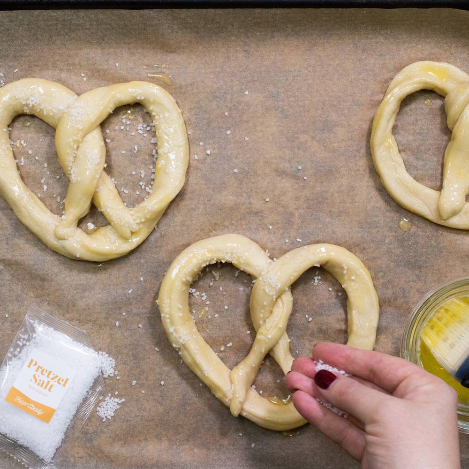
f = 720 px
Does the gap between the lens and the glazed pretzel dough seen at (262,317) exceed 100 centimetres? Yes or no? No
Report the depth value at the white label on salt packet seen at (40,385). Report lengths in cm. The range from the camera to the white label on salt packet seen at (40,385) is 50.5 centimetres.
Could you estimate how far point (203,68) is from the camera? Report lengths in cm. The distance between the lens and point (203,68) is 51.2 centimetres.
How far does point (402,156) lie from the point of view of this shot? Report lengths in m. From the lens, point (402,156) is about 0.511 metres away.
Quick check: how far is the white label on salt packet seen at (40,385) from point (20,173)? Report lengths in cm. Measured in 3D, the distance from the white label on salt packet seen at (40,385) to point (20,173) is 15.0 centimetres.
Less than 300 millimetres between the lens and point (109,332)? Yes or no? No
